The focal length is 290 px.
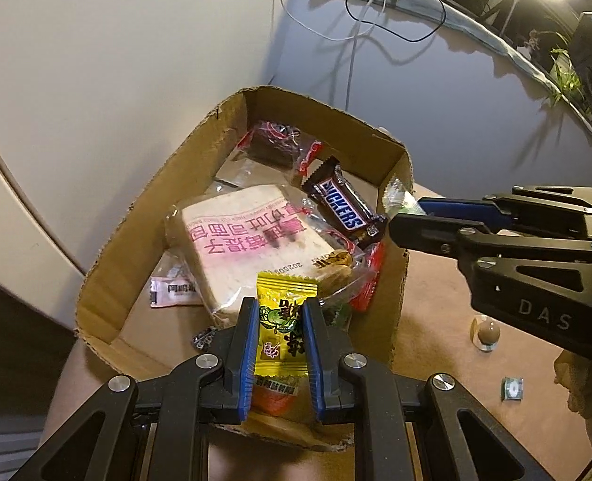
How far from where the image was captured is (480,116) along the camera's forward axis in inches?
21.32

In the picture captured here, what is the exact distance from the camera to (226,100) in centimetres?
21.0

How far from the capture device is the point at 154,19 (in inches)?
4.84

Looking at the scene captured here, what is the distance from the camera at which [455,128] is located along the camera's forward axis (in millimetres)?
592

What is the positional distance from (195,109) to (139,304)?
0.205m

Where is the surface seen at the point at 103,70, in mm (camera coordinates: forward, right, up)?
(106, -102, 90)

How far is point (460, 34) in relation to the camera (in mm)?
410

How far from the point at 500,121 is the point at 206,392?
781 millimetres

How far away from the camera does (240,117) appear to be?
0.244 metres

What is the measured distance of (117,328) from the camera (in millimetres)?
151

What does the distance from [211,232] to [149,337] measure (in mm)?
79

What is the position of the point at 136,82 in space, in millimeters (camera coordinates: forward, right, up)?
(143, -103, 102)

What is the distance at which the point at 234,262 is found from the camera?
0.140 m

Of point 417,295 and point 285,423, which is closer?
point 285,423

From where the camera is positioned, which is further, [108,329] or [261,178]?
[261,178]

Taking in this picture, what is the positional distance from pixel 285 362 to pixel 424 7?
643 mm

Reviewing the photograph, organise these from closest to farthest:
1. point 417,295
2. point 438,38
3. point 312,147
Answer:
1. point 417,295
2. point 312,147
3. point 438,38

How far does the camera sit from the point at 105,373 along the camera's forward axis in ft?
0.453

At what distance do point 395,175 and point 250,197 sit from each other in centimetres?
15.2

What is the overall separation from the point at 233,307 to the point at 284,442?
0.227ft

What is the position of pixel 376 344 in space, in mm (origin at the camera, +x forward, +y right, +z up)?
(162, 50, -63)

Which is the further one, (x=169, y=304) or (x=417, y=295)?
(x=417, y=295)

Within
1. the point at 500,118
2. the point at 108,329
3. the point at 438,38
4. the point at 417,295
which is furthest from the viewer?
the point at 500,118
